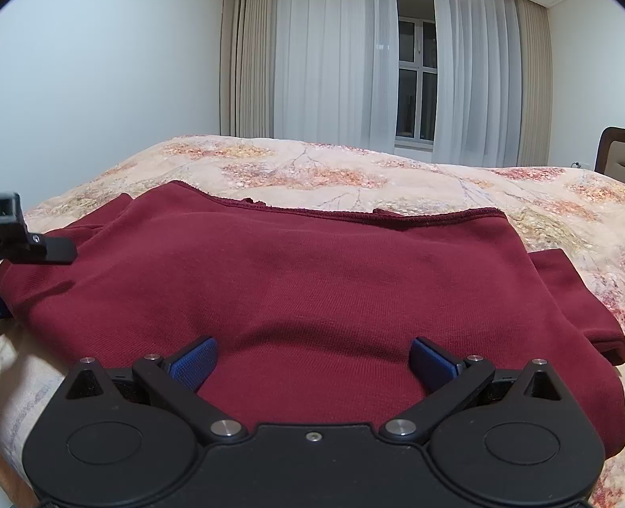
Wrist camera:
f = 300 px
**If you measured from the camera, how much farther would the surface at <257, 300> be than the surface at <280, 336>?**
2.2 cm

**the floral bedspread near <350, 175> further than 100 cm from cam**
no

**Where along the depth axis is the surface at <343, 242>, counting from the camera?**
21.7 cm

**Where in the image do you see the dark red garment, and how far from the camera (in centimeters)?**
<311, 282>, 17.2 cm

